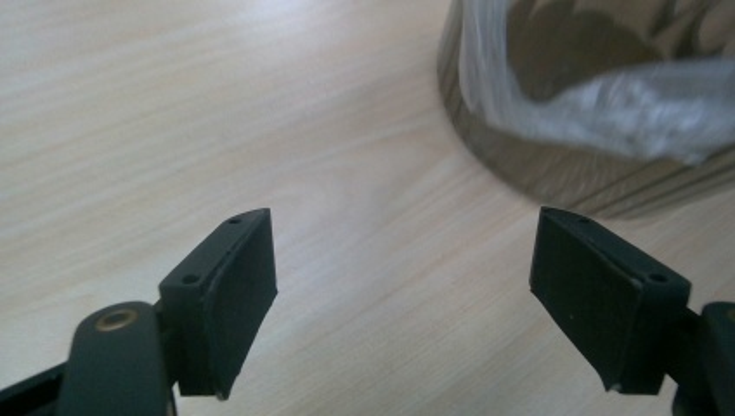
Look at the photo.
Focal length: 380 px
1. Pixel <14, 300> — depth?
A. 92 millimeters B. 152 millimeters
B
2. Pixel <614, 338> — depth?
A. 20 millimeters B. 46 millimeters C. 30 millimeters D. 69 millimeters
D
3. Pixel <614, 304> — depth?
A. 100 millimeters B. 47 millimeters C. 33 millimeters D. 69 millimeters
D
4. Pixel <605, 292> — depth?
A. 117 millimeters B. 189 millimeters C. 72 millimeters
C
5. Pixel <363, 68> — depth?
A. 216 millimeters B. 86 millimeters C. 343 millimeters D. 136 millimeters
A
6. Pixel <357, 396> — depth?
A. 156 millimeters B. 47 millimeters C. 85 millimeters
A
